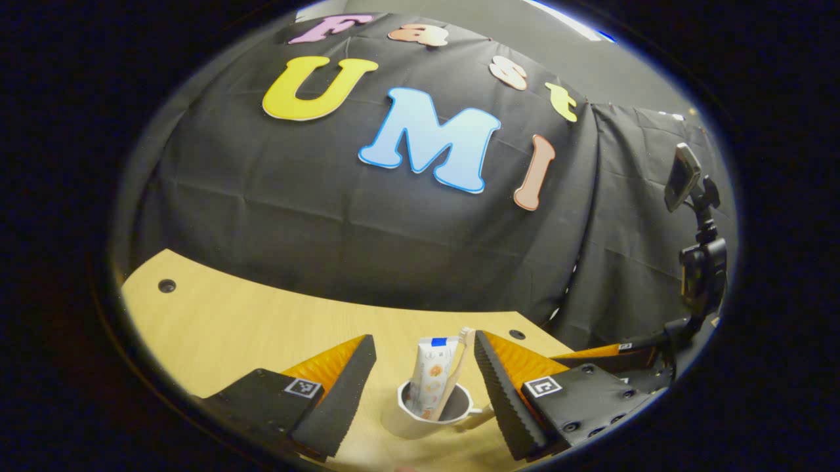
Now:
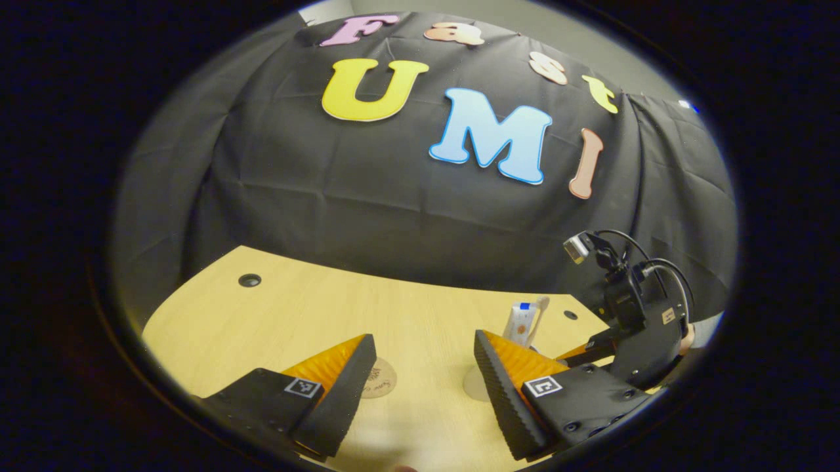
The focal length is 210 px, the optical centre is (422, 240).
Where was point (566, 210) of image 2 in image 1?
[510, 222]
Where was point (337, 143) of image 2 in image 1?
[267, 143]
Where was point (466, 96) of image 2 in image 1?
[409, 96]
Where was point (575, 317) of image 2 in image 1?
[522, 336]
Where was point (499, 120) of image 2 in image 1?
[440, 123]
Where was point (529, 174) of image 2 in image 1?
[468, 182]
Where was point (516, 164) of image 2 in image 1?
[454, 171]
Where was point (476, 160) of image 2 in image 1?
[410, 165]
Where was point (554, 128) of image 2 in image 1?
[502, 133]
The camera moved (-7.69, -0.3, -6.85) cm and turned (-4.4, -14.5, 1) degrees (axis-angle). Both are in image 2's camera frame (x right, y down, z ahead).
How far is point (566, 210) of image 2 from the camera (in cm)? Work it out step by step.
Match in image 1: (510, 222)
Lens distortion: too large to triangulate
Estimated depth ≈ 70.2 cm
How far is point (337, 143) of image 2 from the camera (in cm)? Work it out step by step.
Match in image 1: (267, 143)
Lens distortion: too large to triangulate
Estimated depth ≈ 59.3 cm
